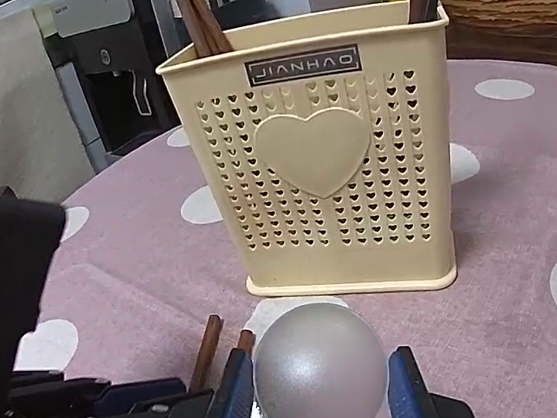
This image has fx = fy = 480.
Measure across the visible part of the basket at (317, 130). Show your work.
Physical span: about 12.8 cm
Edge pixels: (197, 156), (448, 144)
Apparent span = sqrt((448 - 197)^2 + (156 - 144)^2) = 251 px
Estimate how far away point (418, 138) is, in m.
0.218
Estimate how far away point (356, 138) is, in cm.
22.3
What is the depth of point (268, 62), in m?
0.204
